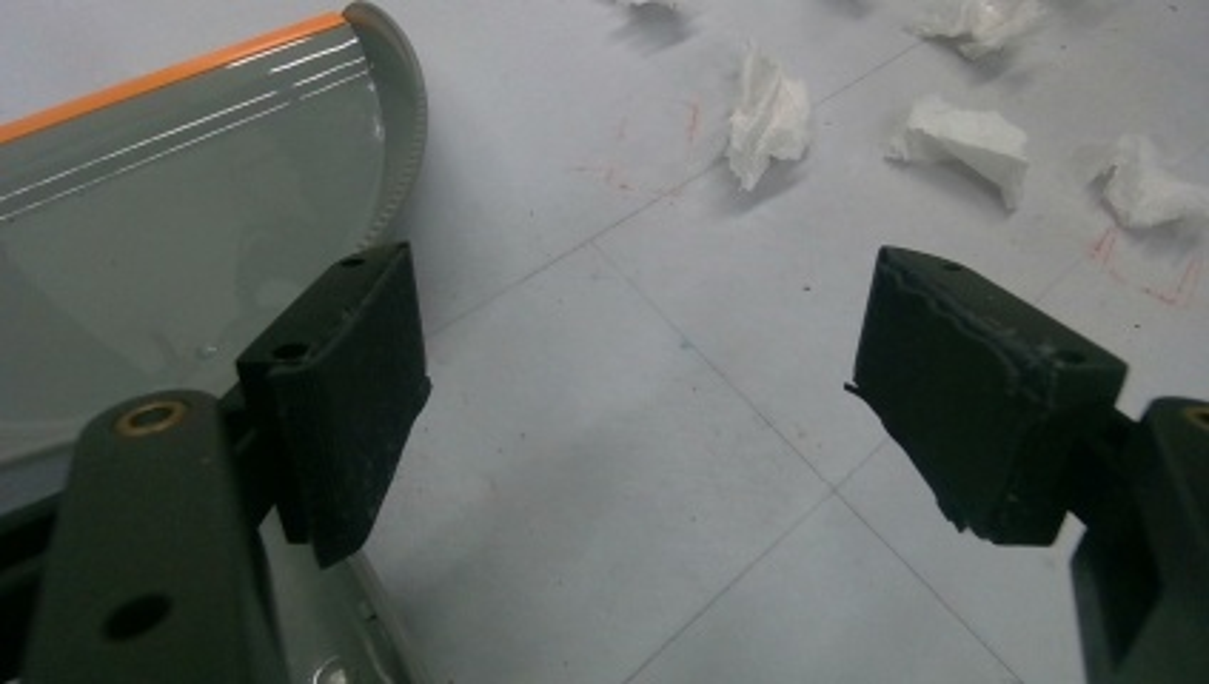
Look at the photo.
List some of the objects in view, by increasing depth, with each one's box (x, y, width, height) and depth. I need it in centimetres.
1. gray plastic dustpan: [0, 3, 428, 462]; 17.7 cm
2. crumpled white tissue: [887, 94, 142, 114]; 18.7 cm
3. crumpled white tissue: [1098, 134, 111, 97]; 18.7 cm
4. crumpled white tissue: [727, 46, 83, 145]; 19.4 cm

